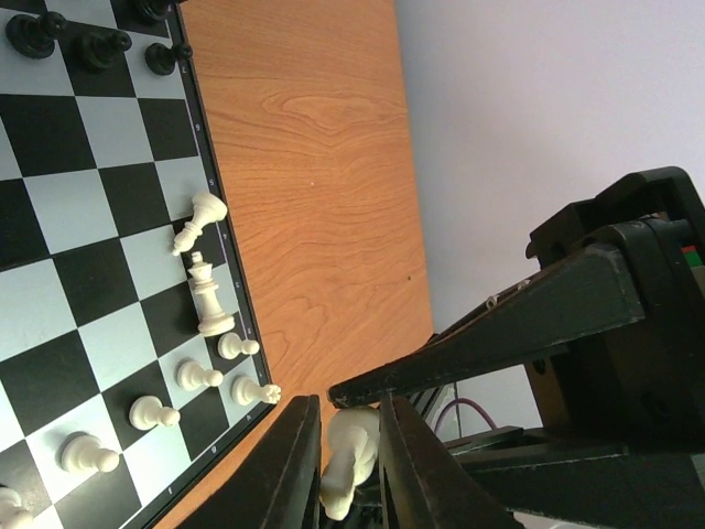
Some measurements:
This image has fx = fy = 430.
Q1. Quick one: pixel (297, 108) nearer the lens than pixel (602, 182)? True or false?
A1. True.

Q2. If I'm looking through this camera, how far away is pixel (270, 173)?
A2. ~329 millimeters.

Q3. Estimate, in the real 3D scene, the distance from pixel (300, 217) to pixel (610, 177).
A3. ~452 millimeters.

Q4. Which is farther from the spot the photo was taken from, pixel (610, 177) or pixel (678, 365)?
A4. Pixel (610, 177).

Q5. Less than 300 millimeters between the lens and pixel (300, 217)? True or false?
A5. False.

